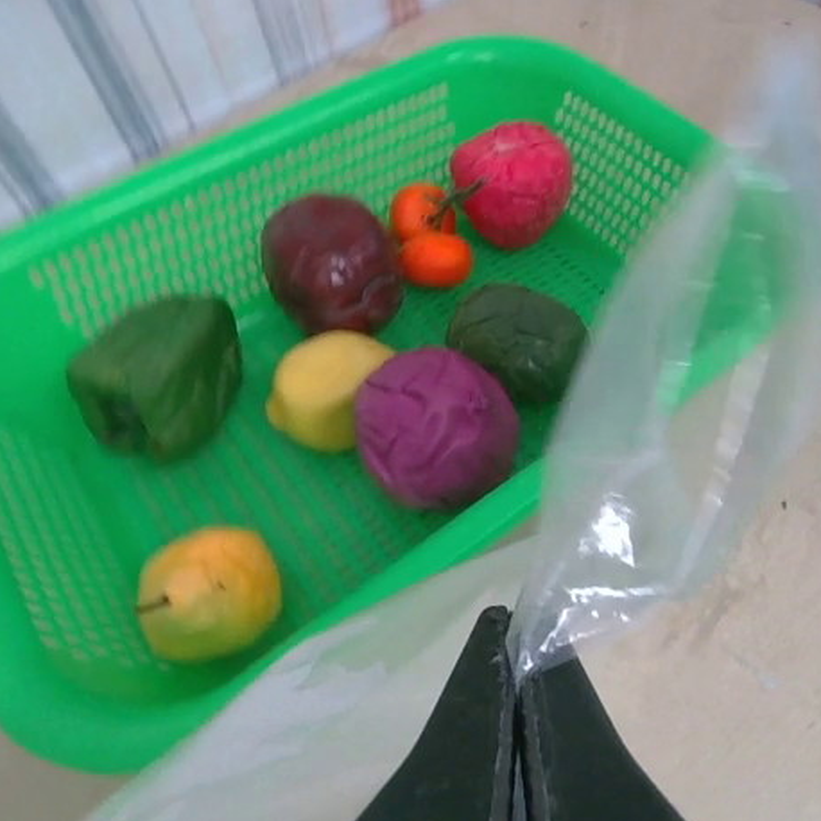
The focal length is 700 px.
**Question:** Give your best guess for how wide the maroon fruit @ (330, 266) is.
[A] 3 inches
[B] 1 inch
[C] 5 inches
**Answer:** A

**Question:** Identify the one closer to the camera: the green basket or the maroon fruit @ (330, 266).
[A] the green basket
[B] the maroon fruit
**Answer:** A

